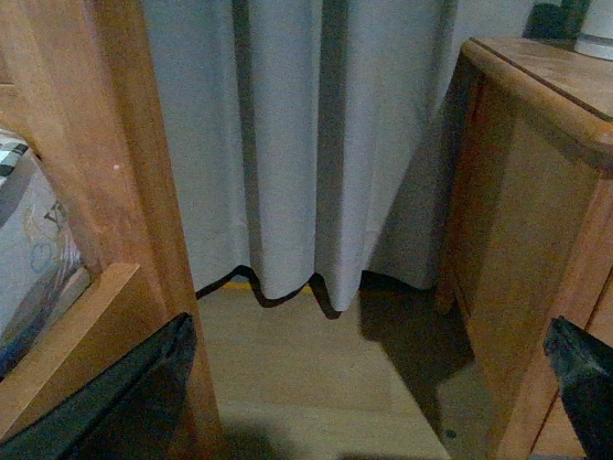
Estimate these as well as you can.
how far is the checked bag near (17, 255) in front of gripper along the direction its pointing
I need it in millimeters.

The approach depth from the fingertips to the checked bag near (17, 255) is about 141 mm.

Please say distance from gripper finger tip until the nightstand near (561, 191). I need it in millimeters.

The Euclidean distance from the gripper fingertips to the nightstand near (561, 191) is 346 mm.

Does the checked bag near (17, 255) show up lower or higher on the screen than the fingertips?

In the 2D image, the checked bag near (17, 255) appears higher than the fingertips.

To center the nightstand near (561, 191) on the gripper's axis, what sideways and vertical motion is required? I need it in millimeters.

The sideways and vertical offset from the gripper's axis to the nightstand near (561, 191) is 194 mm right and 84 mm down.

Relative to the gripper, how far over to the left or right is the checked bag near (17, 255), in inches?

The left/right gap between the gripper fingers and the checked bag near (17, 255) measures 7.6 in left.

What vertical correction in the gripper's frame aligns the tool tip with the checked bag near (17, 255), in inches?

For the arm to point straight at the checked bag near (17, 255), its up/down shift in the gripper frame is 2.6 in down.

